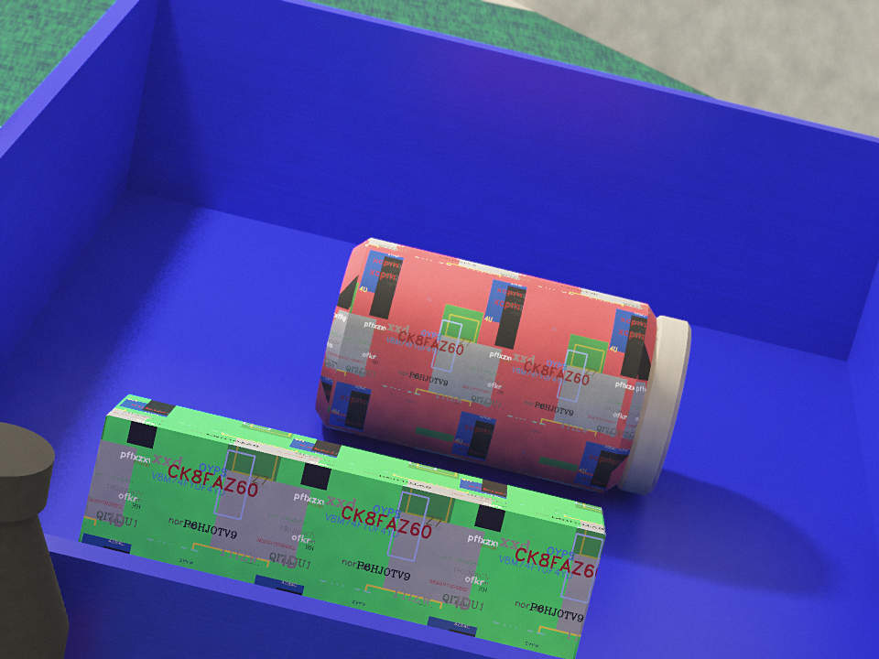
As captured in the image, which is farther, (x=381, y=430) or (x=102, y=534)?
(x=381, y=430)

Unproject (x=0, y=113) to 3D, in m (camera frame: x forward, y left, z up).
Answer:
(4.041, 0.737, 0.362)

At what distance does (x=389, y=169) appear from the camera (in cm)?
122.5

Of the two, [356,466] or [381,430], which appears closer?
[356,466]

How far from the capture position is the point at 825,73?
4875mm

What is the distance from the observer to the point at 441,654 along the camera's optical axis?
650 millimetres

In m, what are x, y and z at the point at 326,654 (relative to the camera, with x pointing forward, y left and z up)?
(0.654, 0.031, -0.088)

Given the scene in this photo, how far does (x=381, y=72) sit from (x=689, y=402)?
0.23 meters

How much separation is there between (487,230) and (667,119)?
10.8 centimetres

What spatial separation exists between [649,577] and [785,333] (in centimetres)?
29.9

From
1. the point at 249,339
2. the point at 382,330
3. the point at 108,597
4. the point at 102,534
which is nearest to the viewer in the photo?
the point at 108,597

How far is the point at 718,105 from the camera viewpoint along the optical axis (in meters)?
1.20

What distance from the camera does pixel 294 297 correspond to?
1158mm

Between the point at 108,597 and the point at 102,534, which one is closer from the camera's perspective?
the point at 108,597

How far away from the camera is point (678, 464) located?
1.08 m

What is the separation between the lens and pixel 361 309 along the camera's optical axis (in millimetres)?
986

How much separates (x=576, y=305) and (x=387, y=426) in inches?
3.68

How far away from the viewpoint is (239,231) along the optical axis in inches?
48.14

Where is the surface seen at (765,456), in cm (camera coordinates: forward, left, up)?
(110.6, -15.0, -5.8)

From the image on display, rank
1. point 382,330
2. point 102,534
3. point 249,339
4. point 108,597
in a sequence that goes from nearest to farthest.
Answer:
point 108,597, point 102,534, point 382,330, point 249,339

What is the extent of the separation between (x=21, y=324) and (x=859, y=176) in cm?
42.9

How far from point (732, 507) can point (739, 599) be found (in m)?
0.09

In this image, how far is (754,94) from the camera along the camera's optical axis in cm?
500.8
